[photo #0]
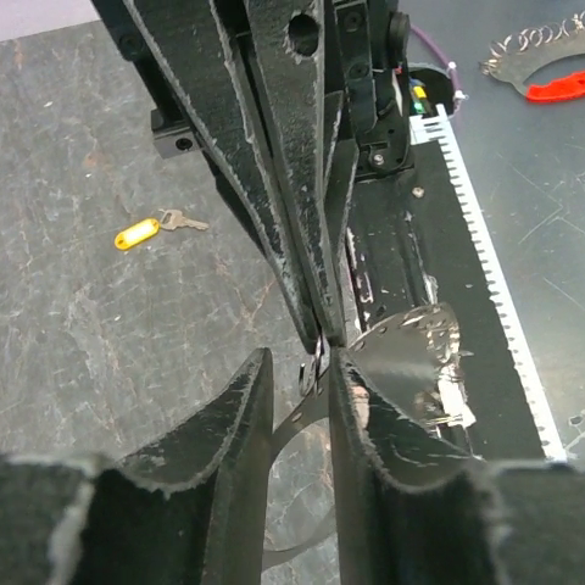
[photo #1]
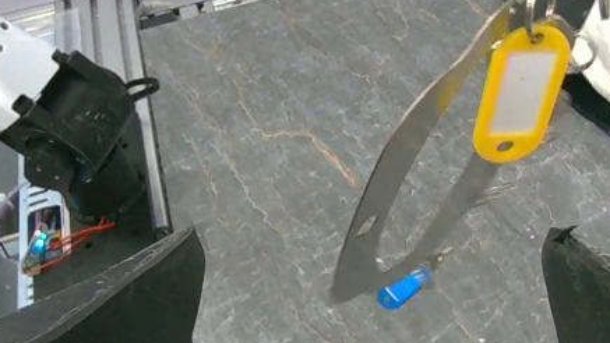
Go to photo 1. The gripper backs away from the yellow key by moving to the left.
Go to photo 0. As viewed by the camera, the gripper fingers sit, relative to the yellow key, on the right.
